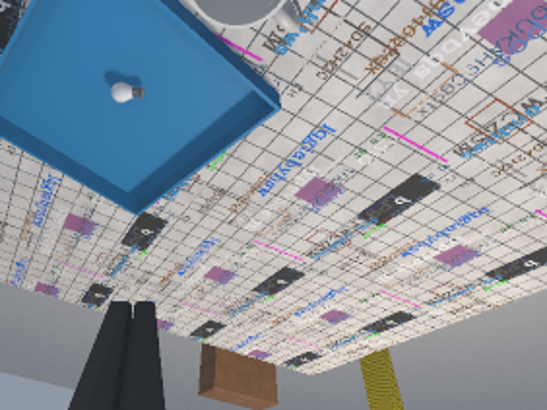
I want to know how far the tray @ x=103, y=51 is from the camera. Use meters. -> Estimated at 0.363m.
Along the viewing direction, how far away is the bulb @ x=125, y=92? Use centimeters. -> Roughly 38.3cm.
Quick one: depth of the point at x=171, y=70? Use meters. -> I'd estimate 0.390m.
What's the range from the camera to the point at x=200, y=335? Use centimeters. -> Roughly 93.1cm.
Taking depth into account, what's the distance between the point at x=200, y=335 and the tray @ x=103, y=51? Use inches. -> Roughly 29.2in.
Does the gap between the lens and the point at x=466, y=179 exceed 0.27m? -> yep
